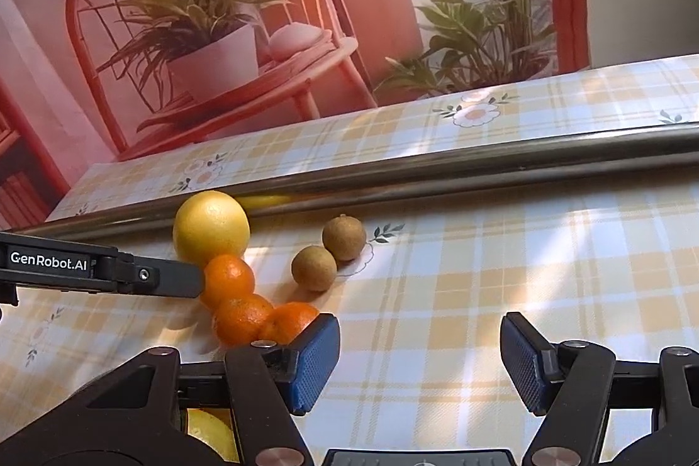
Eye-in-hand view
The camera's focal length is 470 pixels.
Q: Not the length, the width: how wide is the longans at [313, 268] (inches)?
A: 1.1
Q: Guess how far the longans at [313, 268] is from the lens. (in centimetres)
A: 26.5
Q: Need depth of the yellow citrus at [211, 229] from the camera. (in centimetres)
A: 28.4
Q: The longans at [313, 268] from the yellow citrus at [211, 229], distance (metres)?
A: 0.079
